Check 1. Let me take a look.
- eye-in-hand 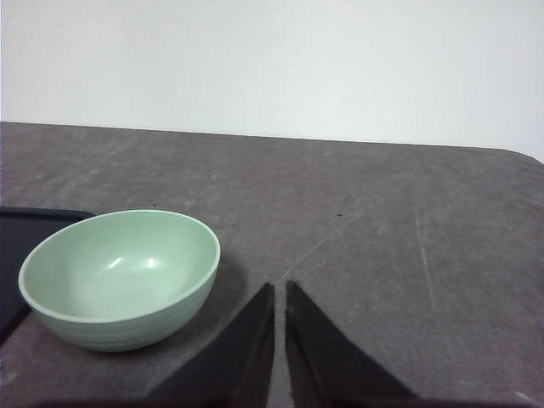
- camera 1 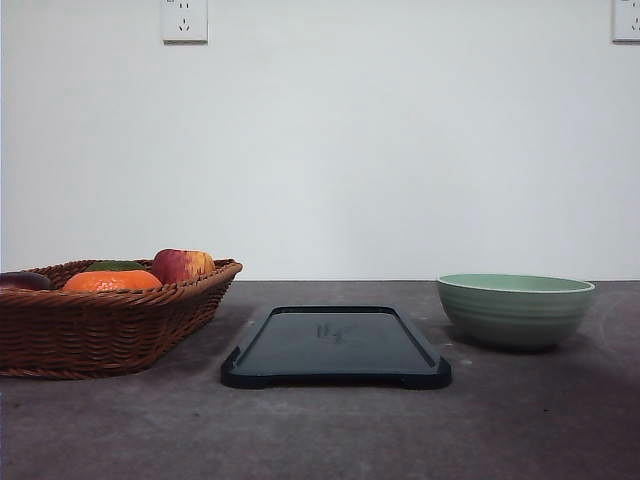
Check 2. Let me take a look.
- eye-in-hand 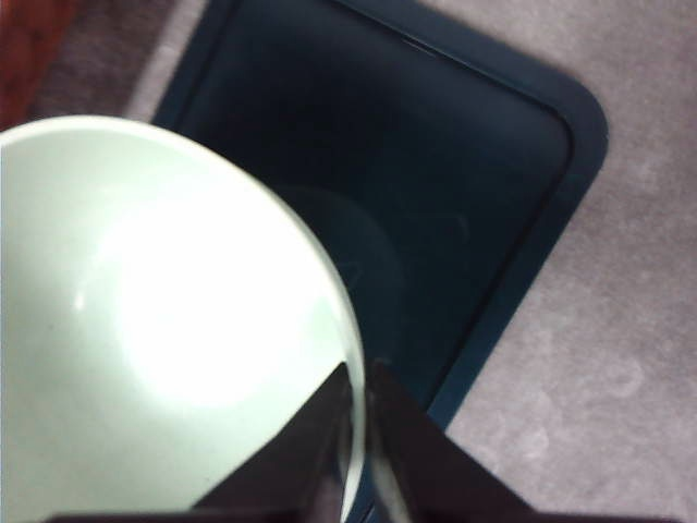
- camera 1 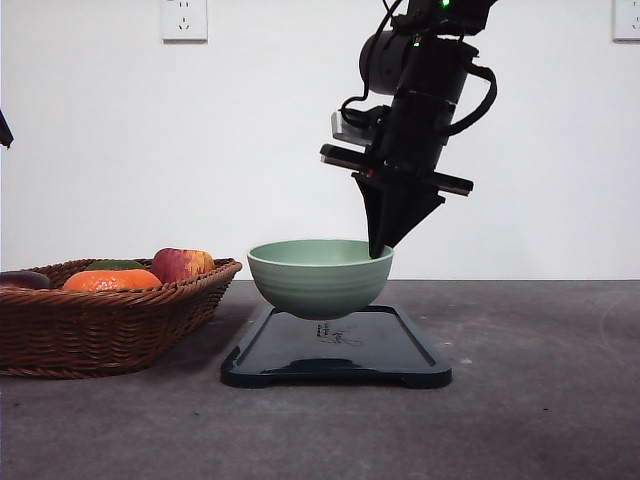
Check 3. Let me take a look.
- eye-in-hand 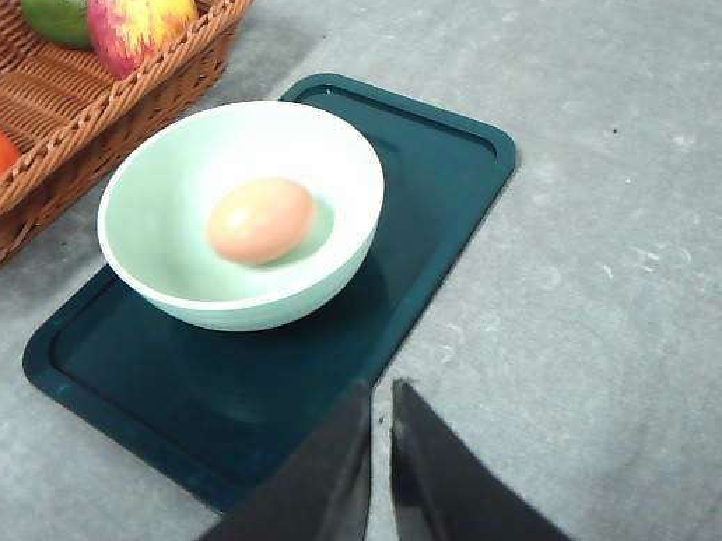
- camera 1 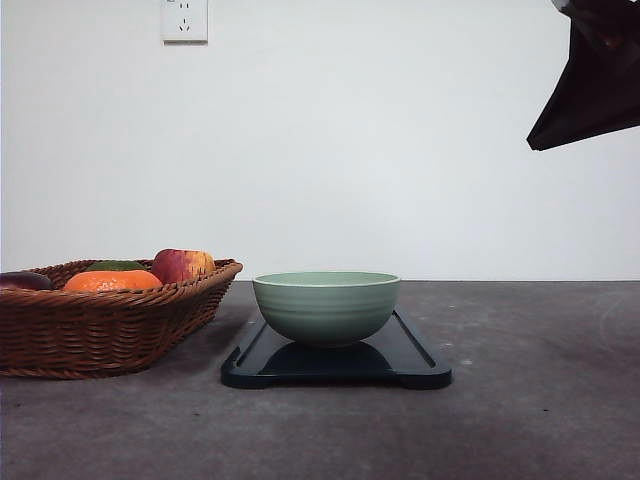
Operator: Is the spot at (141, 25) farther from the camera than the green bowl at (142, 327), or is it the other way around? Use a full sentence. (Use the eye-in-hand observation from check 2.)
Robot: From the camera's viewpoint, the farther of the spot at (141, 25) and the green bowl at (142, 327) is the spot at (141, 25).
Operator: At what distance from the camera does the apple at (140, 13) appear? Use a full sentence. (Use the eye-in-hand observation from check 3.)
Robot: By my estimate, the apple at (140, 13) is 15.6 in from the camera.
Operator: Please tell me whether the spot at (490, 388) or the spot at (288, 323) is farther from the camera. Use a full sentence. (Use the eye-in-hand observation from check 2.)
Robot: When the spot at (490, 388) and the spot at (288, 323) are compared by camera distance, the farther is the spot at (490, 388).
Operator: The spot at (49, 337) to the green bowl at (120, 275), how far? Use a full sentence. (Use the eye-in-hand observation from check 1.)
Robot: The estimated distance from the green bowl at (120, 275) to the spot at (49, 337) is 3.0 in.
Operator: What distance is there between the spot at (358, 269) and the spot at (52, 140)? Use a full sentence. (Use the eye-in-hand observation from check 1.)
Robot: Between the spot at (358, 269) and the spot at (52, 140), the distance is 21.9 in.
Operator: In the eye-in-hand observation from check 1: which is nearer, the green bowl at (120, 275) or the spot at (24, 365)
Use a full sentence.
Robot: Of the green bowl at (120, 275) and the spot at (24, 365), the lower depth value goes to the spot at (24, 365).
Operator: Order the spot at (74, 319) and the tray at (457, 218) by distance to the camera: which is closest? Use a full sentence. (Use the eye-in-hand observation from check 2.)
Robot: Between the spot at (74, 319) and the tray at (457, 218), the one more in the foreground is the spot at (74, 319).
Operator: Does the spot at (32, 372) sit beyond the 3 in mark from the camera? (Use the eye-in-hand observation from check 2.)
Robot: yes
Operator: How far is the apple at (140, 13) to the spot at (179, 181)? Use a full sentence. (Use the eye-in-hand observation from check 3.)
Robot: Taking depth into account, the apple at (140, 13) and the spot at (179, 181) are 5.3 in apart.
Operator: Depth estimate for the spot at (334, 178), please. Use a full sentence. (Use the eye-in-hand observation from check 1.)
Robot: From the lens, the spot at (334, 178) is about 22.4 in away.
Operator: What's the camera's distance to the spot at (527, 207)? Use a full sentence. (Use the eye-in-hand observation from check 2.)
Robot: By my estimate, the spot at (527, 207) is 7.2 in from the camera.
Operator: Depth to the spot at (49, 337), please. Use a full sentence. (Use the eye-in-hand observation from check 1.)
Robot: The spot at (49, 337) has a depth from the camera of 11.2 in.
